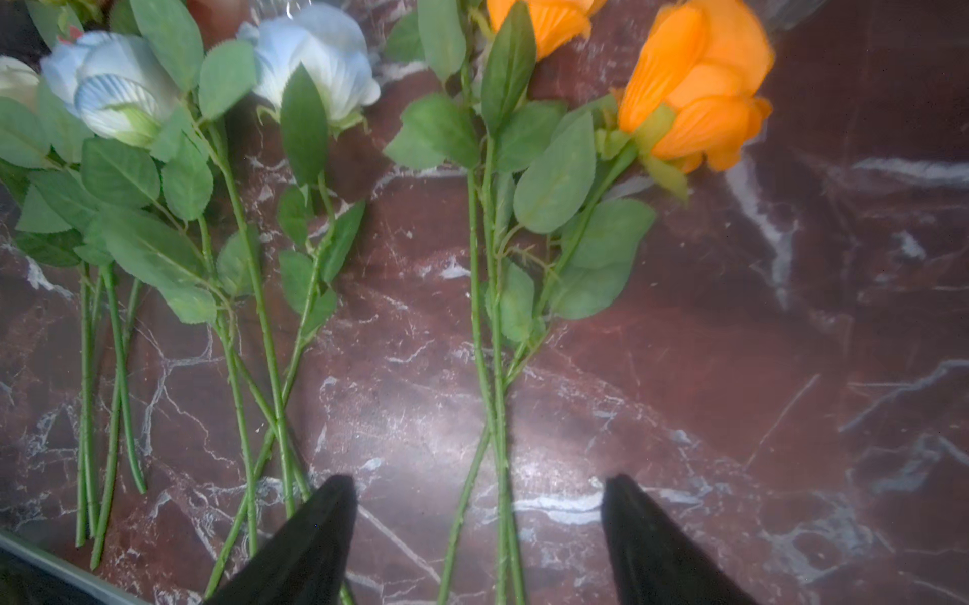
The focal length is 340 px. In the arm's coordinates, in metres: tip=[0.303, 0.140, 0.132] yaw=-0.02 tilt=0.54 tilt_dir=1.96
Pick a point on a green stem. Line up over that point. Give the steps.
Green stem: pixel (106, 496)
Spot straight below the gripper: (523, 388)
Error right in the picture ≈ -0.378 m
Error up in the picture ≈ -0.116 m
Picture right, in the arm's axes = (cos(yaw), sin(yaw)) = (cos(-0.02), sin(-0.02)) = (1.000, -0.020)
Picture up, in the arm's axes = (-sin(yaw), cos(yaw)) = (0.020, 1.000)
Move = error right × picture right + error up × picture up = -0.378 × (1.000, -0.020) + (-0.116) × (0.020, 1.000) = (-0.380, -0.108) m
New position = tip + move = (0.303, 0.140) + (-0.380, -0.108) = (-0.077, 0.032) m
Length of the move = √((-0.380)² + (-0.108)²) = 0.395 m
Already lined up (within 0.02 m)? 0.395 ≥ 0.02, so no
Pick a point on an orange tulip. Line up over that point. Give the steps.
Orange tulip: pixel (704, 64)
Spot straight below the gripper: (523, 388)
Error right in the picture ≈ 0.083 m
Error up in the picture ≈ 0.148 m
Picture right, in the arm's axes = (cos(yaw), sin(yaw)) = (cos(-0.02), sin(-0.02)) = (1.000, -0.020)
Picture up, in the arm's axes = (-sin(yaw), cos(yaw)) = (0.020, 1.000)
Move = error right × picture right + error up × picture up = 0.083 × (1.000, -0.020) + 0.148 × (0.020, 1.000) = (0.086, 0.146) m
New position = tip + move = (0.303, 0.140) + (0.086, 0.146) = (0.389, 0.286) m
Length of the move = √(0.086² + 0.146²) = 0.169 m
Already lined up (within 0.02 m)? 0.169 ≥ 0.02, so no
